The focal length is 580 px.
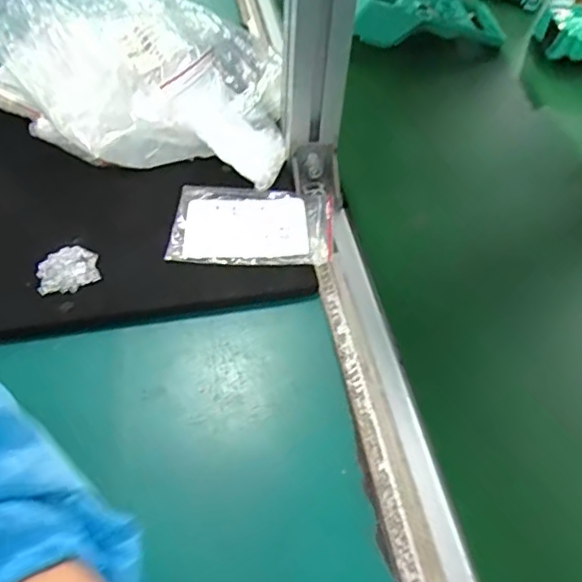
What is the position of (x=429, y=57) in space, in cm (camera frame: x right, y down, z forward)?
(15.2, -25.7, 63.5)

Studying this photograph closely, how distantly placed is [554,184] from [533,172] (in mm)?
22

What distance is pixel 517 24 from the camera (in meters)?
0.678

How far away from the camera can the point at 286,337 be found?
0.379 meters

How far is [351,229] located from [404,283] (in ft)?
0.281

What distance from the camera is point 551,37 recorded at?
62.2 centimetres

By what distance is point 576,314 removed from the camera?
1.906ft

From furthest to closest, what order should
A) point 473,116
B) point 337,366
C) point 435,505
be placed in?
1. point 473,116
2. point 337,366
3. point 435,505

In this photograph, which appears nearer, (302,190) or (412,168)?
(302,190)

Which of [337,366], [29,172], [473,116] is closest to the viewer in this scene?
[337,366]

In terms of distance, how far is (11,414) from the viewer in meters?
0.246

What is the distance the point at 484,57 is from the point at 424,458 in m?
0.479

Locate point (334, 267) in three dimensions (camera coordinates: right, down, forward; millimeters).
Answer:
(32, -17, 423)

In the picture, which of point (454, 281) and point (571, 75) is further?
point (571, 75)

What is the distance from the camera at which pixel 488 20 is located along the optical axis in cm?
66.3

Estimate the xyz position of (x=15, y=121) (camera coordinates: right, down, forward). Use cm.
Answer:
(-25.2, -15.5, 52.7)

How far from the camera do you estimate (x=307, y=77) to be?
0.417 meters

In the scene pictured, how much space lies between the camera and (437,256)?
1.676 ft

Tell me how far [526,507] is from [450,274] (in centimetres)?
28.7

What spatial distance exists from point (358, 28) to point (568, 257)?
1.024 ft

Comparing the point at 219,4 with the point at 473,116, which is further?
the point at 219,4

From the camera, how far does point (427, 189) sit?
0.520m

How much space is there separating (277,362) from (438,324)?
0.243 meters
